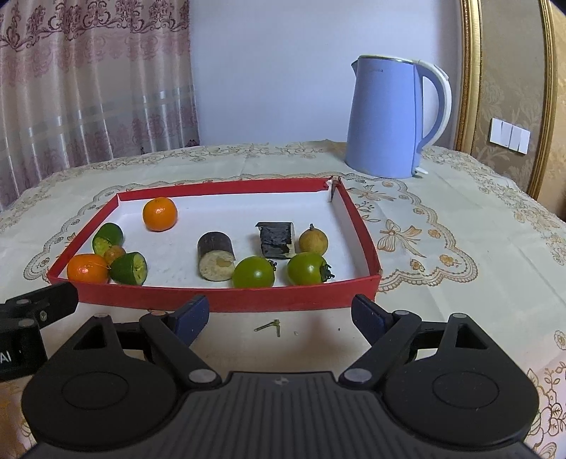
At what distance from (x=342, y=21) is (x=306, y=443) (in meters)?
1.161

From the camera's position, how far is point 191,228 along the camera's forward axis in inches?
12.16

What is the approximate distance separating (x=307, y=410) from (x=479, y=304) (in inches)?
9.53

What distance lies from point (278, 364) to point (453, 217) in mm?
324

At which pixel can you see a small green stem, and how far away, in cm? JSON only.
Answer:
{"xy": [277, 325], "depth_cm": 19.6}

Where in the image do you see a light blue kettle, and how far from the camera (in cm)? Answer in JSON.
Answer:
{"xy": [393, 117], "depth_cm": 40.5}

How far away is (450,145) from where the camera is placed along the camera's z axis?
0.766 meters

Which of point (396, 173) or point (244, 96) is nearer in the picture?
point (396, 173)

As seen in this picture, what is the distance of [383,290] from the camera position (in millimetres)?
224

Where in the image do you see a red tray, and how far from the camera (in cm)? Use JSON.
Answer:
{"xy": [283, 299], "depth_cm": 19.3}

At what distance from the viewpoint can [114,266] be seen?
0.214m

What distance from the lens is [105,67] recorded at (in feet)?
2.326

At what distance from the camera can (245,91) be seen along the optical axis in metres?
1.089

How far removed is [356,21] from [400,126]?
0.717m

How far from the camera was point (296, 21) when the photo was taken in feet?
2.704

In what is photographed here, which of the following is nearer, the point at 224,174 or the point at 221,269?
the point at 221,269

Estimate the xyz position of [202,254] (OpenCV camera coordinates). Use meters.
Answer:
(-0.067, 0.016, 0.221)

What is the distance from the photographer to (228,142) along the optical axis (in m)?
1.264

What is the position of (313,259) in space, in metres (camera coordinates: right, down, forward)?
(0.027, 0.019, 0.213)

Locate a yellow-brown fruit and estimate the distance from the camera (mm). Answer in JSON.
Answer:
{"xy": [313, 241], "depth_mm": 248}

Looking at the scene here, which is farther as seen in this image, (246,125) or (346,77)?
(246,125)
